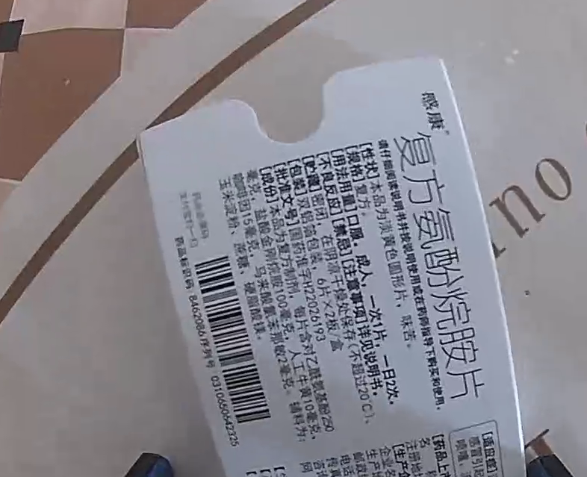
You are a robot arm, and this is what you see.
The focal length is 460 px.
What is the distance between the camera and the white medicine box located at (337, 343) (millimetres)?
71 mm
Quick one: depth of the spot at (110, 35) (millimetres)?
89 mm
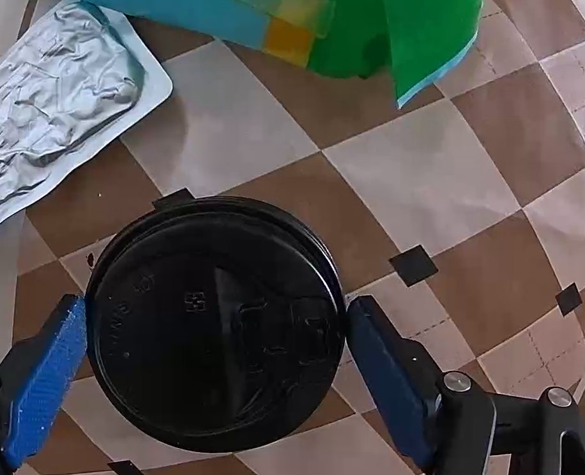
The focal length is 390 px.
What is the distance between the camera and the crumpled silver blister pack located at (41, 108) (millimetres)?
123 mm
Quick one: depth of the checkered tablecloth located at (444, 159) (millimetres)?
145 mm
